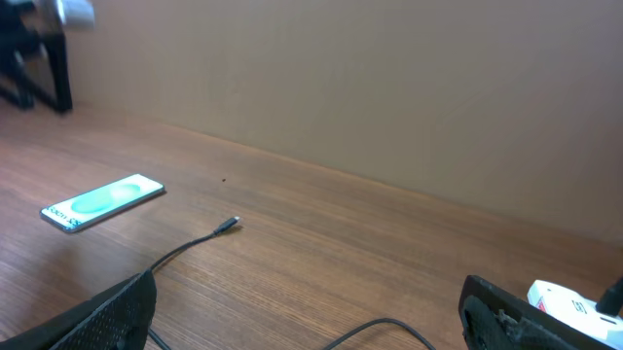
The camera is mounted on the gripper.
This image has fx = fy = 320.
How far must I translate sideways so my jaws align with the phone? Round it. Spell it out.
left thirty centimetres

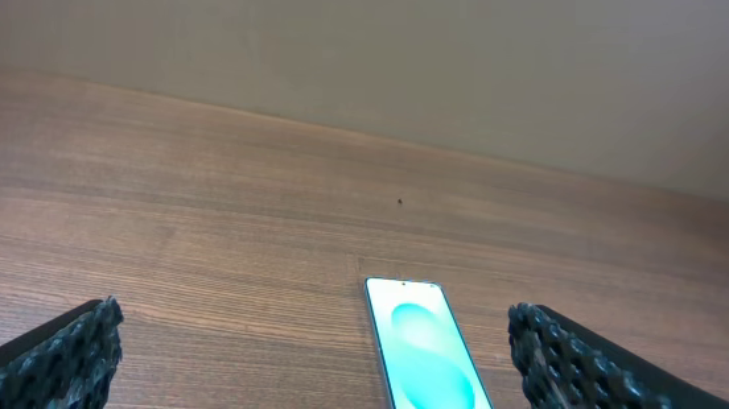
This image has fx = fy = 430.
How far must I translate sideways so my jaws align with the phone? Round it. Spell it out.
right seven centimetres

